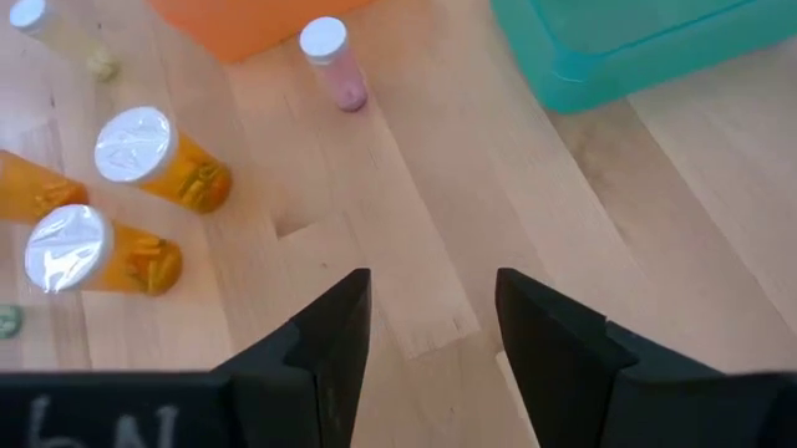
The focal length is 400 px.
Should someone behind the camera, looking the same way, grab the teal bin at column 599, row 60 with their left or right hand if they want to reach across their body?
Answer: Left.
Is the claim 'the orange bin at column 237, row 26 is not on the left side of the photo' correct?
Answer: No.
